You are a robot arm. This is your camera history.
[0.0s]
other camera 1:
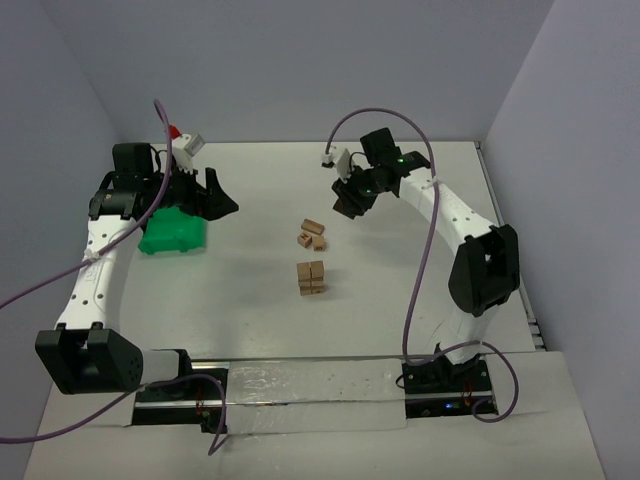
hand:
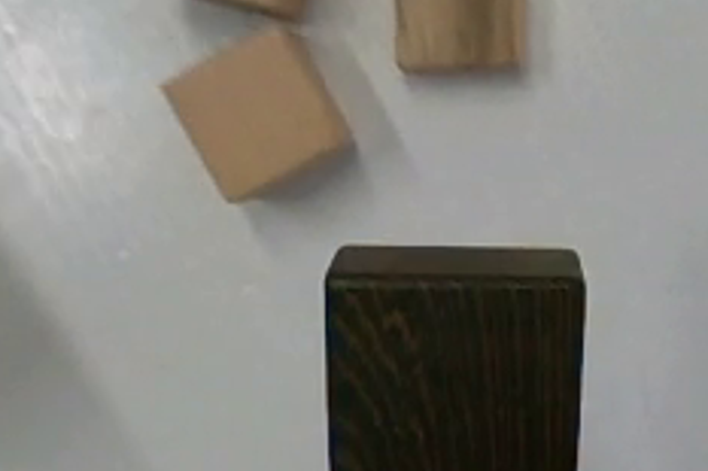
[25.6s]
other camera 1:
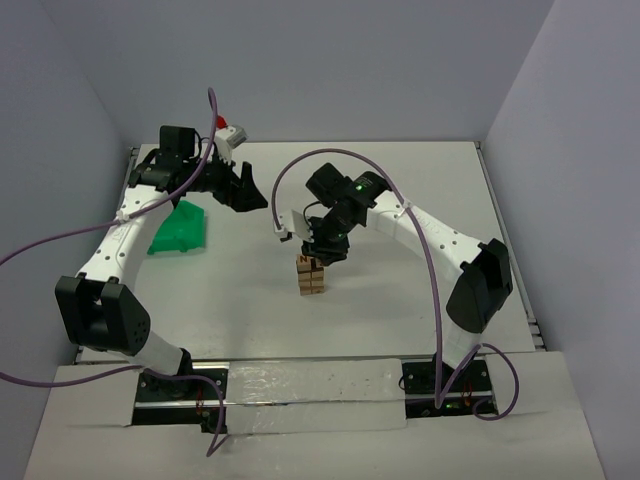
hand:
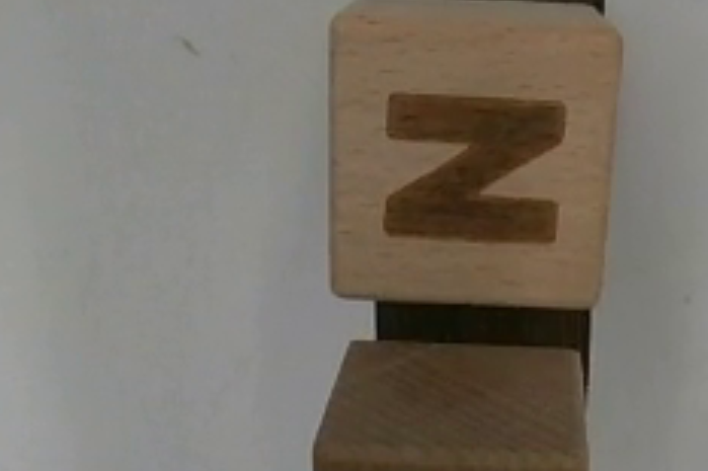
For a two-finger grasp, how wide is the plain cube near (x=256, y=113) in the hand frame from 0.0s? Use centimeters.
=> 3.2
